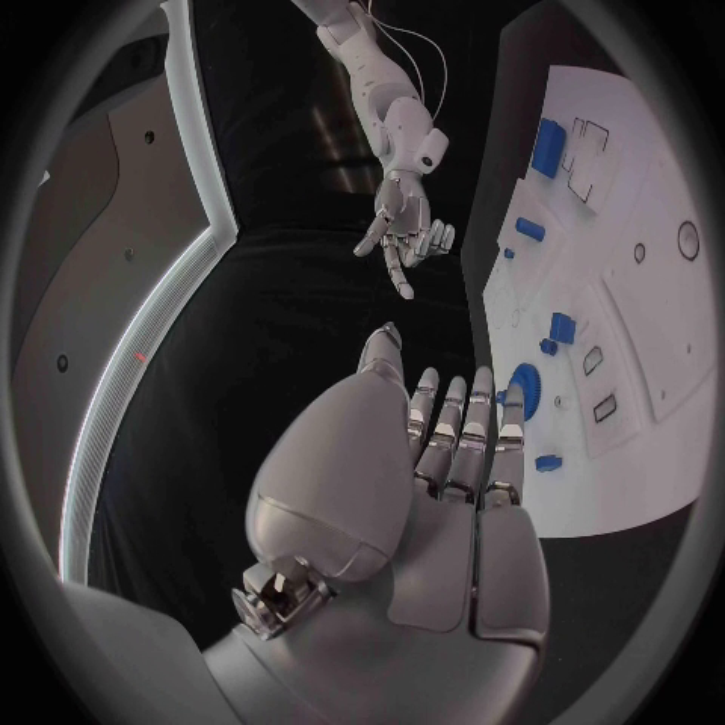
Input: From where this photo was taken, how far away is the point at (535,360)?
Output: About 8.4 in
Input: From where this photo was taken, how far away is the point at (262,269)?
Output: About 31.5 in
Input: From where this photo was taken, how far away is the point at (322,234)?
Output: About 35.5 in
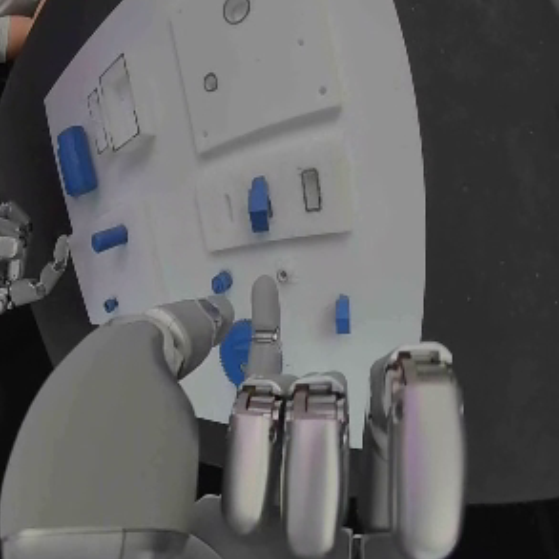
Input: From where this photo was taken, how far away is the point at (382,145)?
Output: About 6.8 in
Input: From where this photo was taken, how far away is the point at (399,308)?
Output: About 7.7 in
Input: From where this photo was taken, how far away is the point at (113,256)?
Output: About 9.9 in
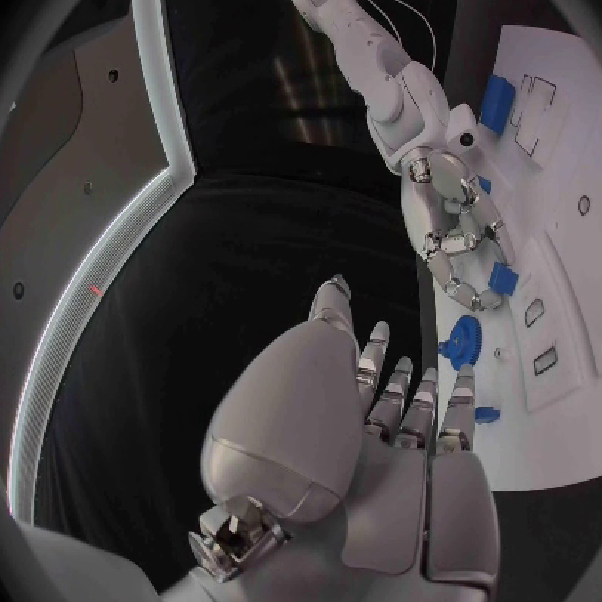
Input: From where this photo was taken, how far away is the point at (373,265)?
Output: About 27.3 in
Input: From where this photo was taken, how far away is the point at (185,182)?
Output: About 35.2 in
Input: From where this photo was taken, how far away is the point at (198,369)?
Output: About 21.6 in
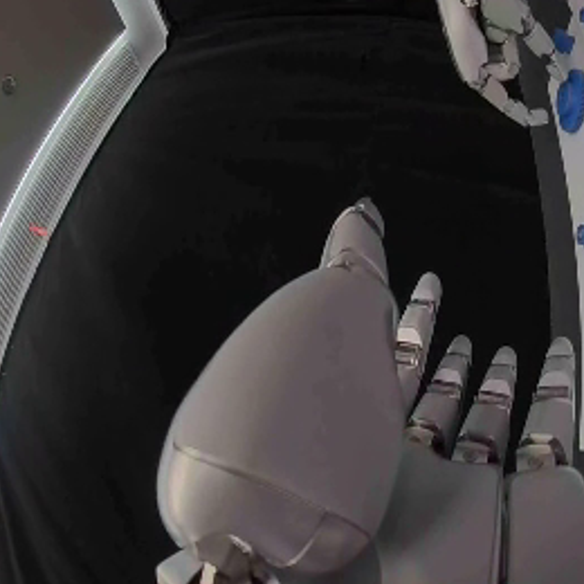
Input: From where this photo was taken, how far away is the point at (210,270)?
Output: About 24.9 in
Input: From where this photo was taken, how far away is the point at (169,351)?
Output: About 23.9 in
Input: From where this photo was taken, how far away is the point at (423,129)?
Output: About 23.9 in
